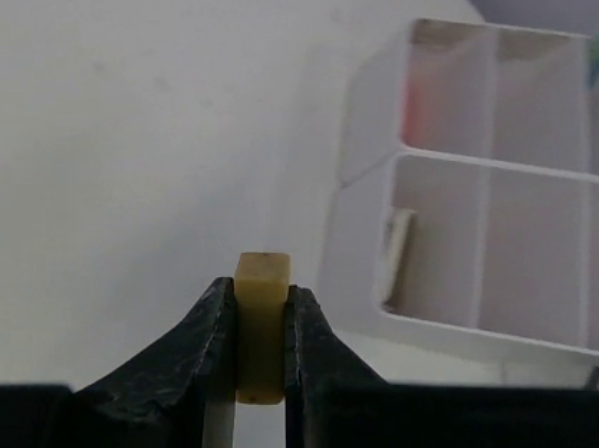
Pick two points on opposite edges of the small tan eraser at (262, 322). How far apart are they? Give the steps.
Physical span ≈ 3.5 cm
Endpoints: (262, 253), (262, 404)
Apparent span = 404 - 253 = 151 px
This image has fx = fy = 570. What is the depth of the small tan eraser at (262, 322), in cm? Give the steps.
Depth = focal length × physical span / apparent span = 570 × 3.5 / 151 = 13.2 cm
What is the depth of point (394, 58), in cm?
34.7
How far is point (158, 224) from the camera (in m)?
0.323
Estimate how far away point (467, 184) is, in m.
0.318
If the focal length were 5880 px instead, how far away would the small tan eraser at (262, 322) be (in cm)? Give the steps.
Depth = focal length × physical span / apparent span = 5880 × 3.5 / 151 = 136.3 cm
